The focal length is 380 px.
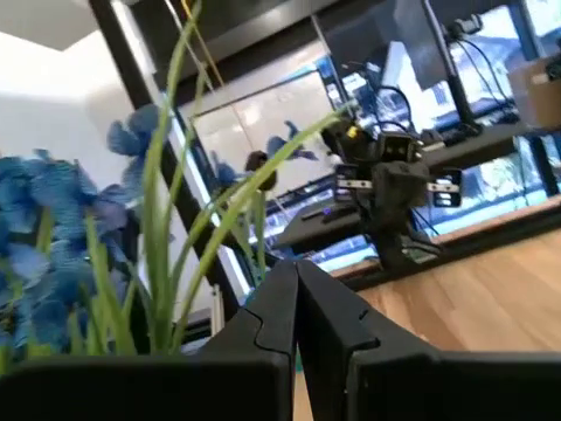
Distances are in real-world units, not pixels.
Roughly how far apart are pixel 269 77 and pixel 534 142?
2.057 m

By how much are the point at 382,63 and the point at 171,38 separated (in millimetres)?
1911

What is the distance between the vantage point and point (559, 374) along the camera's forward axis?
3.6 cm

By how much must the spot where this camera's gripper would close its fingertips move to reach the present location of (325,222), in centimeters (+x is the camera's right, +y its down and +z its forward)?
(13.7, 2.1, 110.9)

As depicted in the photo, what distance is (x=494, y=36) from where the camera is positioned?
3.200 m

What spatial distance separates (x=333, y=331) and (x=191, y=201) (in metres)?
0.752

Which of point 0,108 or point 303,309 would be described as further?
point 0,108

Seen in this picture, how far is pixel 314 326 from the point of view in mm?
81

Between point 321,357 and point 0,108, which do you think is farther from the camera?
point 0,108

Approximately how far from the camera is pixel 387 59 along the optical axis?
10.776ft

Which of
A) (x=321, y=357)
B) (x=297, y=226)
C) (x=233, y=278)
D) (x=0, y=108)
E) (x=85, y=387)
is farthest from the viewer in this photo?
(x=0, y=108)

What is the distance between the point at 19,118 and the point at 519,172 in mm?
3495

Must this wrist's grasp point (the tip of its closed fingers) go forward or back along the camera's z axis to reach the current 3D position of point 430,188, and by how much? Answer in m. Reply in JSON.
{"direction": "forward", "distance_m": 0.452}

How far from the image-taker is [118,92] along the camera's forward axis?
3.448m

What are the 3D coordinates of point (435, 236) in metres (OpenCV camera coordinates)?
(0.345, 0.059, 0.862)

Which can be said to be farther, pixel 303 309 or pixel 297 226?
pixel 297 226

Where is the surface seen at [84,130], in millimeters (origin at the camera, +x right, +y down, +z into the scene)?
(-1731, -708, 3254)

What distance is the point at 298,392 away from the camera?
512mm

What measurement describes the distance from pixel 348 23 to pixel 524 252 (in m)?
3.115

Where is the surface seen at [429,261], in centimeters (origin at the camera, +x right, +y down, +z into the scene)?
(28.5, 9.8, 73.9)

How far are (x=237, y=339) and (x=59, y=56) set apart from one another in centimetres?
402.3

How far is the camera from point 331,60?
3310 millimetres

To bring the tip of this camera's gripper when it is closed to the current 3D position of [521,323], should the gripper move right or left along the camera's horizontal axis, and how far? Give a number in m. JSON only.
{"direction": "right", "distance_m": 0.291}

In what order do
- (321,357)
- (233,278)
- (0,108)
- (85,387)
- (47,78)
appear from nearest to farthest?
(85,387) < (321,357) < (233,278) < (0,108) < (47,78)

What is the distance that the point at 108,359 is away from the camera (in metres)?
0.035

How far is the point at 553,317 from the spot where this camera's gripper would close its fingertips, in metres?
0.491

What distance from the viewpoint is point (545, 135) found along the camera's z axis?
2232 mm
